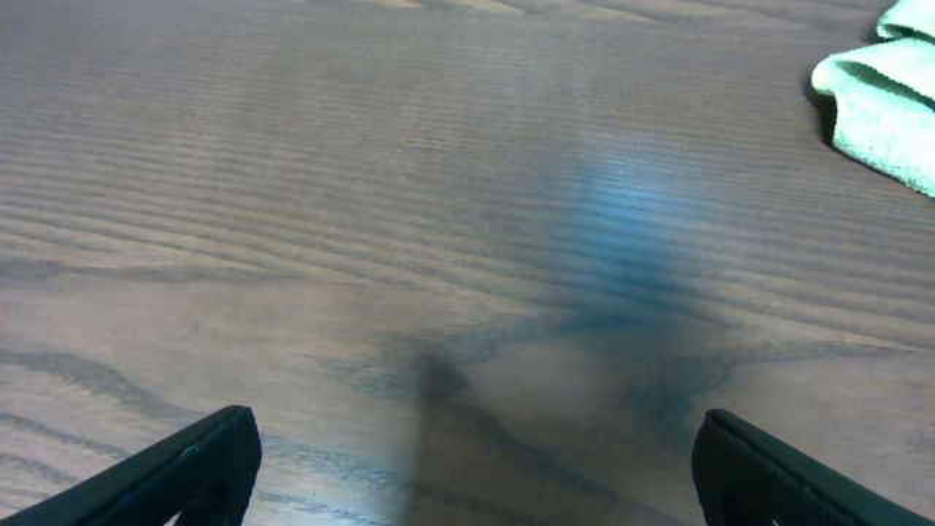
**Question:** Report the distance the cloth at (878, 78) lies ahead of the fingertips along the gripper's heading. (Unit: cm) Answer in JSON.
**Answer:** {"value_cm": 16.8}

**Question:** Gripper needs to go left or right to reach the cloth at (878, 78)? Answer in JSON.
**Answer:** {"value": "right"}

